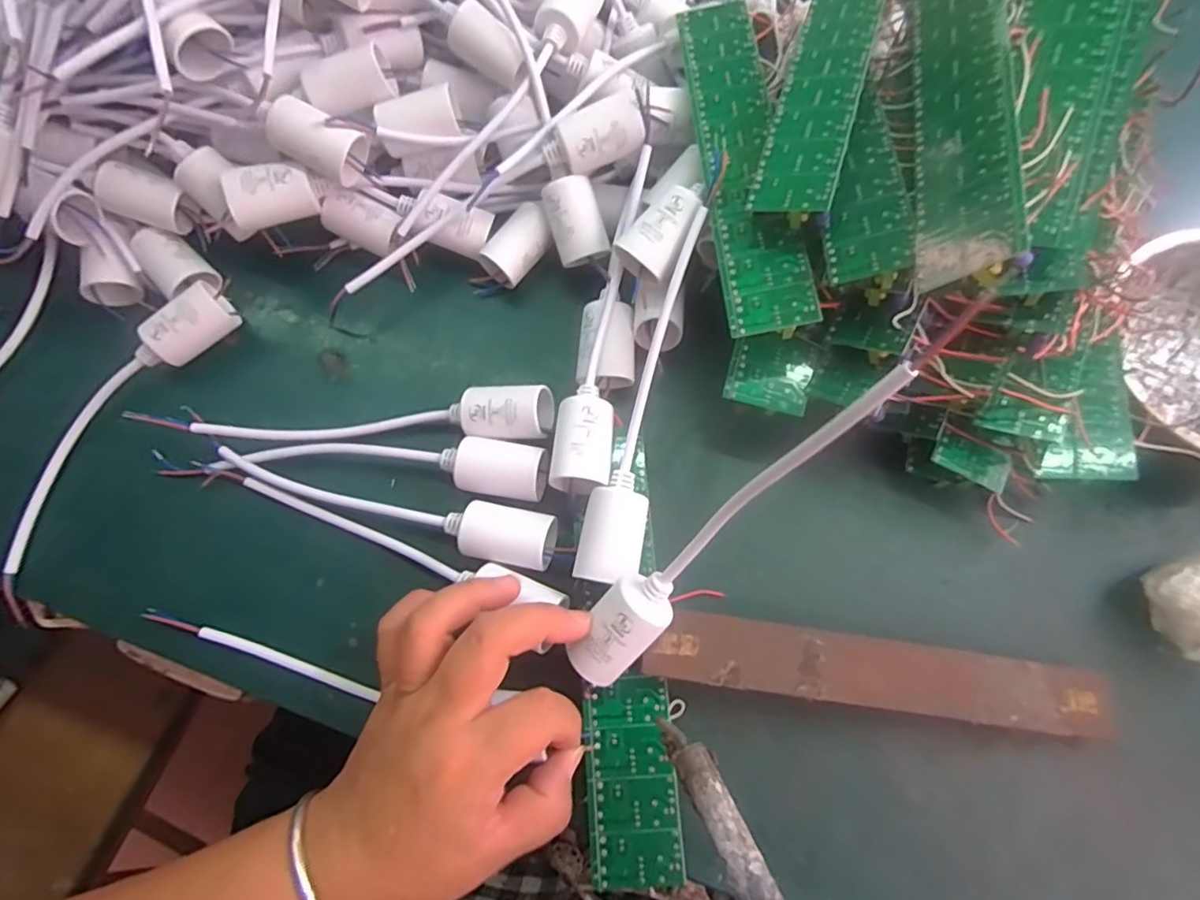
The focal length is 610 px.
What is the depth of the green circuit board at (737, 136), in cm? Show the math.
Edge pixels: (718, 2), (779, 331)
Real span: about 16.4 cm
Apparent span = sqrt((779 - 718)^2 + (331 - 2)^2) = 335 px
Distance from the camera = focal length * real span / apparent span = 610 * 16.4 / 335 = 29.9 cm
